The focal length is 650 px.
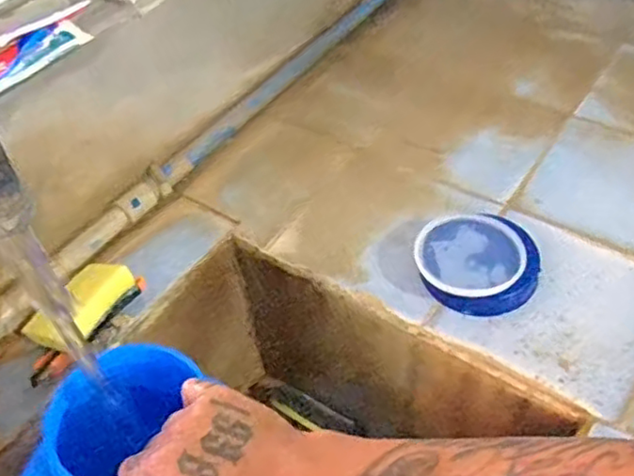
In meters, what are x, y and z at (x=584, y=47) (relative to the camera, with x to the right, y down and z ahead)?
(0.398, -0.283, 0.961)

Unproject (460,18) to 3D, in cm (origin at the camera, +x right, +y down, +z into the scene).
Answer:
(22.5, -34.4, 101.3)

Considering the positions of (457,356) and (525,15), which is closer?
(457,356)

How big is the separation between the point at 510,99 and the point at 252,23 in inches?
14.26

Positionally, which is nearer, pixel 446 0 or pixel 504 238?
pixel 504 238

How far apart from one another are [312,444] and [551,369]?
0.300 meters

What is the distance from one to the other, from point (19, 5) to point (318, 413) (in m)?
0.589

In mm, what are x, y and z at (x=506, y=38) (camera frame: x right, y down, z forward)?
(290, -306, 990)

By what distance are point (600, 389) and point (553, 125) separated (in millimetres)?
373

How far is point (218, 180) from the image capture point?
0.832m

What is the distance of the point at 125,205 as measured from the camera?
2.449 ft

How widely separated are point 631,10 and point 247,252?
72.9cm

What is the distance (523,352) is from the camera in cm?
61.9

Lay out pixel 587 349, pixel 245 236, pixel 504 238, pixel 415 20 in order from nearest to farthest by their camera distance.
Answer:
pixel 587 349, pixel 504 238, pixel 245 236, pixel 415 20

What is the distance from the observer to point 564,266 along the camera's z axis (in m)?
0.672

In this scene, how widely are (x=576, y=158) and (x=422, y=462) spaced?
543 mm

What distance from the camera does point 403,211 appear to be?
2.474 feet

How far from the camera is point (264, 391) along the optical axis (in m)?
0.869

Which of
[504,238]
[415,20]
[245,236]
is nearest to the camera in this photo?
[504,238]

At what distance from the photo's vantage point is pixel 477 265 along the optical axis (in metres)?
0.653

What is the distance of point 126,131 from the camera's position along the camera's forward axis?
2.395ft

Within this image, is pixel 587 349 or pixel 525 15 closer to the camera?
pixel 587 349

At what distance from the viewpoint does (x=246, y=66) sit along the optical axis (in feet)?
2.823
